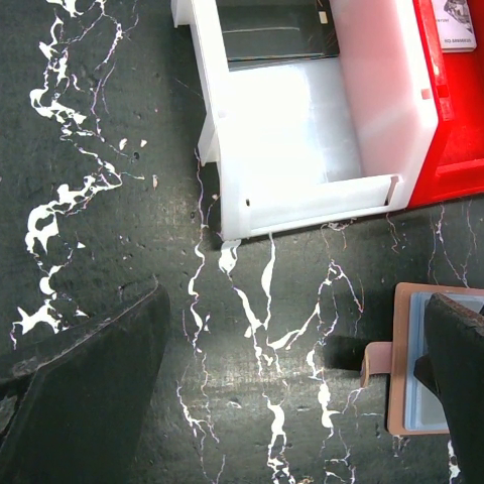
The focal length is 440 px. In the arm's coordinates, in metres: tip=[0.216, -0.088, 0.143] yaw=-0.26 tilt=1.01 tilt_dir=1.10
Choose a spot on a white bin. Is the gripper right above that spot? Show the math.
White bin: pixel (319, 130)
Spot straight below the gripper: (228, 293)
Gap right in the image ≈ 0.058 m
Gap up in the image ≈ 0.111 m
Image right, in the arm's axes = (cos(yaw), sin(yaw)) = (cos(-0.26), sin(-0.26)) = (0.966, -0.257)
Image up, in the arm's axes = (-sin(yaw), cos(yaw)) = (0.257, 0.966)
Move = gap right * image right + gap up * image up = 0.058 * (0.966, -0.257) + 0.111 * (0.257, 0.966) = (0.085, 0.092) m
Target = tip + move = (0.216, -0.088) + (0.085, 0.092) = (0.301, 0.004) m
Distance to move = sqrt(0.085^2 + 0.092^2) = 0.125 m
Lined up (within 0.02 m)? 0.125 >= 0.02, so no
